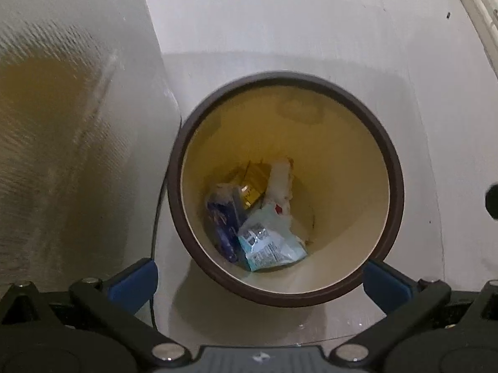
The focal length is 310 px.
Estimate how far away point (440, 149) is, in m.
0.640
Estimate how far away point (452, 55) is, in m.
0.725
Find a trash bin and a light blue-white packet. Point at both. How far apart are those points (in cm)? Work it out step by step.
Trash bin: pixel (347, 173), depth ≈ 41.6 cm
Light blue-white packet: pixel (269, 244), depth ≈ 46.7 cm
Gap in the image plane ≈ 15.1 cm
Depth gap = 46.7 - 41.6 = 5.1 cm
Distance = √(gap in the image plane² + depth gap²) = √(15.1² + 5.1²) = 15.9 cm
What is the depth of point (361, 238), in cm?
35.6
